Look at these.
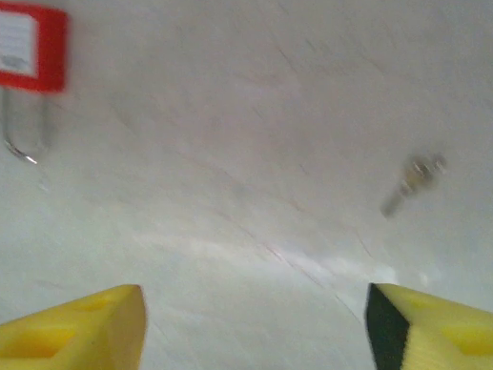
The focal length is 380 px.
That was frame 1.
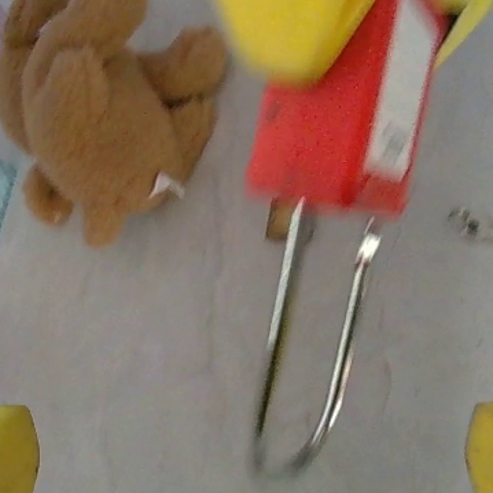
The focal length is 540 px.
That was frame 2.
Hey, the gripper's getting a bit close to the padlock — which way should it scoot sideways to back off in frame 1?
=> right
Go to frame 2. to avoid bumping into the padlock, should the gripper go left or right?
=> left
